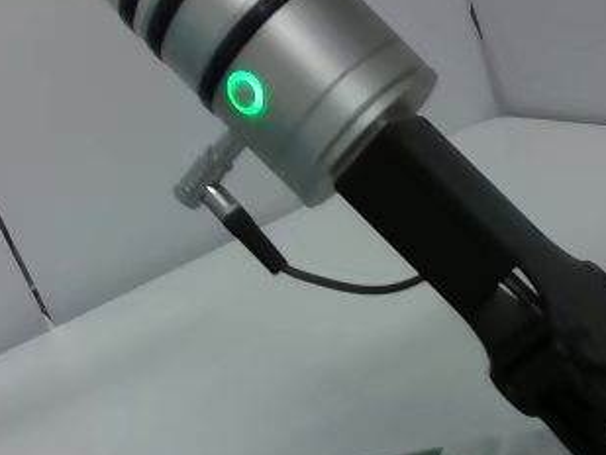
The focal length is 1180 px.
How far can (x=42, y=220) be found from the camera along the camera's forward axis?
86.7cm

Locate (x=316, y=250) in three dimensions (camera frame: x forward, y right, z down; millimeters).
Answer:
(839, 10, 16)

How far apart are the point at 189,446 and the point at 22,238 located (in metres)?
0.316

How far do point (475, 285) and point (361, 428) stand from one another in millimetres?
220

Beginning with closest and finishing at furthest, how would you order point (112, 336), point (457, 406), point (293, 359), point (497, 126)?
point (457, 406)
point (293, 359)
point (112, 336)
point (497, 126)

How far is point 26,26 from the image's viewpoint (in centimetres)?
84.0

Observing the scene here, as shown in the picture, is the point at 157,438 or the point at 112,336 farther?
the point at 112,336

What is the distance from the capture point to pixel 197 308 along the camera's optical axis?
0.813m

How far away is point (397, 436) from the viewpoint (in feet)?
1.744

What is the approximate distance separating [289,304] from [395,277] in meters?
0.072

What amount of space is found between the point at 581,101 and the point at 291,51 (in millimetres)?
561

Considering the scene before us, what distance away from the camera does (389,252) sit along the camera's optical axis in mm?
776

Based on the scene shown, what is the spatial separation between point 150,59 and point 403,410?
0.417 m

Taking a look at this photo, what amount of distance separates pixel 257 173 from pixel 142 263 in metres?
0.115

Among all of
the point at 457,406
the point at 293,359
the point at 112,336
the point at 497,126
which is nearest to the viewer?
the point at 457,406

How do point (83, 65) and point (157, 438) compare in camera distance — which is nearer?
point (157, 438)

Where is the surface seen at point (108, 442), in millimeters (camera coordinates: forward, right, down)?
(647, -106, 118)

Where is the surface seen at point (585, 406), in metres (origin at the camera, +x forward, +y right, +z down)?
(0.334, 0.080, 0.051)

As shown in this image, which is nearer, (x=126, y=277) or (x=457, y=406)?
(x=457, y=406)

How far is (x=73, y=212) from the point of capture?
2.872 ft

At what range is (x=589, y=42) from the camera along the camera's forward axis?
84.1cm

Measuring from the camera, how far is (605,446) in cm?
33.3

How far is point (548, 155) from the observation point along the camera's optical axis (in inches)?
33.30
